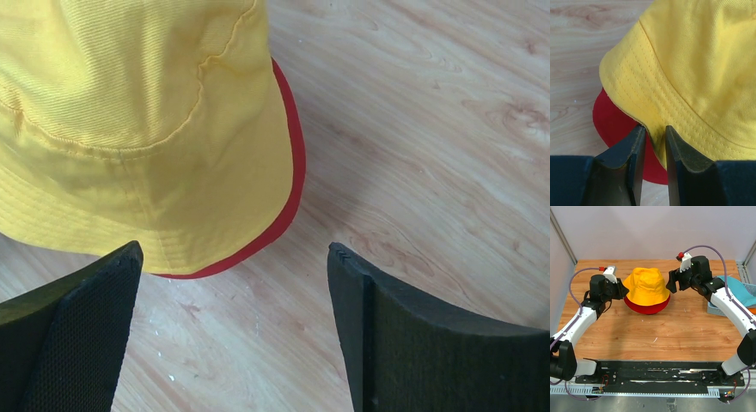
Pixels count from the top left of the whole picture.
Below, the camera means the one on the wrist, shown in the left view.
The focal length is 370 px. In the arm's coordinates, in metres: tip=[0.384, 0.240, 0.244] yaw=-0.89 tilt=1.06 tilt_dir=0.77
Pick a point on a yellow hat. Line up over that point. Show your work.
Yellow hat: at (112, 129)
Where the gripper would land: (281, 265)
Offset right in the picture: about -0.038 m
Offset up in the picture: about 0.041 m
Picture right, in the arm's axes = (cos(yaw), sin(yaw)) = (cos(-0.89), sin(-0.89)) = (0.629, -0.777)
Picture up, in the arm's axes = (-sin(yaw), cos(yaw)) = (0.777, 0.629)
Move = offset right * picture right + offset up * picture up = -0.038 * (0.629, -0.777) + 0.041 * (0.777, 0.629) = (0.008, 0.055) m
Target = tip + move = (0.384, 0.240) + (0.008, 0.055) = (0.392, 0.295) m
Length of the move = sqrt(0.008^2 + 0.055^2) = 0.056 m
Lined up before the move (within 0.02 m)? 0.056 >= 0.02, so no
